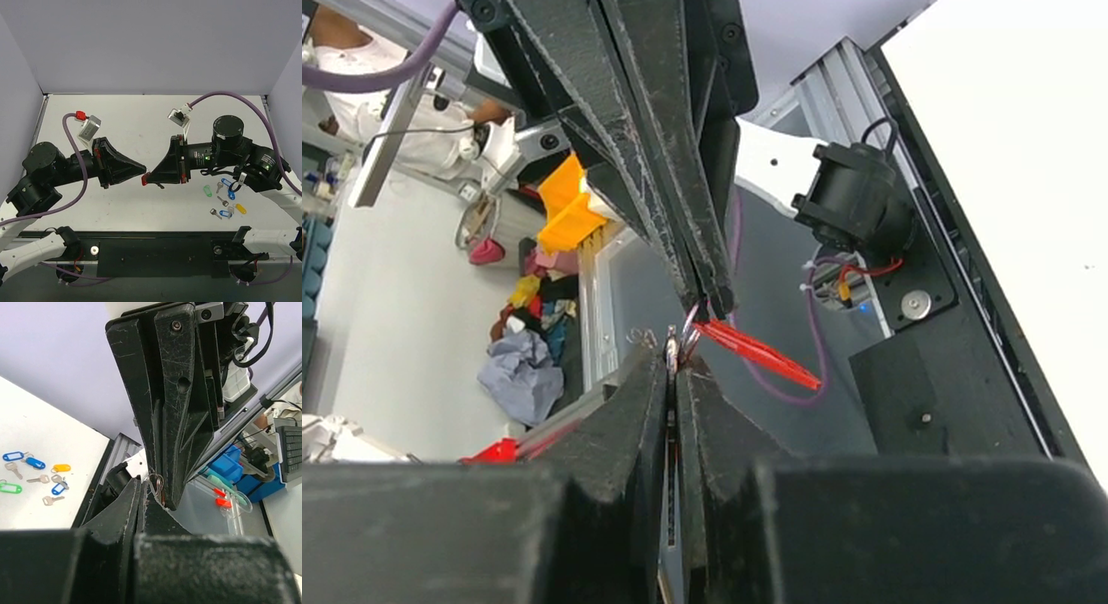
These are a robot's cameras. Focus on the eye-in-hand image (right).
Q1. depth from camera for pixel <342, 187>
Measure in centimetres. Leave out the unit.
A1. 257

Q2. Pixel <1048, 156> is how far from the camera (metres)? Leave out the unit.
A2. 0.52

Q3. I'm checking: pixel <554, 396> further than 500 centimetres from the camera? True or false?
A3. False.

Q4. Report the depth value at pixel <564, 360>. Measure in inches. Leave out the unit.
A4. 99

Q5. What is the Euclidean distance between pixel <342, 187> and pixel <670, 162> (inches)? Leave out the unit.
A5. 117

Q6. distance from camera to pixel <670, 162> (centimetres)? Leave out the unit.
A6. 13

